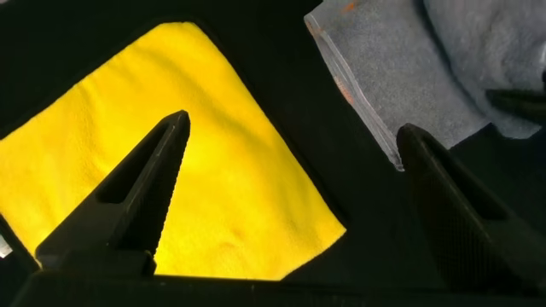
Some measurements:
camera depth of the point at [241, 43] ... 274 mm
measured depth of the point at [241, 120] ... 269 mm
farther from lens, the point at [60, 170] or the point at [85, 223] ... the point at [60, 170]
point-to-point distance the point at [60, 170]–the point at [241, 120] ... 182 mm
distance from the point at [84, 146] to the point at [241, 43] ... 183 mm
